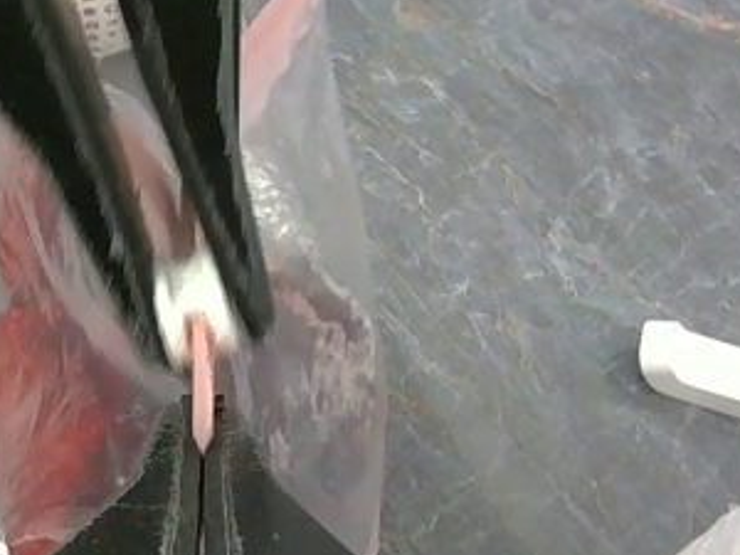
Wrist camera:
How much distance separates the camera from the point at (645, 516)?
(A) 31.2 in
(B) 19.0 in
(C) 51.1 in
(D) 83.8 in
B

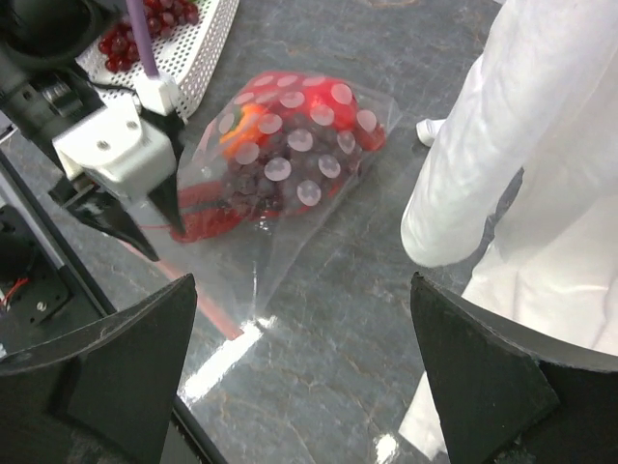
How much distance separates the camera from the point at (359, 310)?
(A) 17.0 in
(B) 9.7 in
A

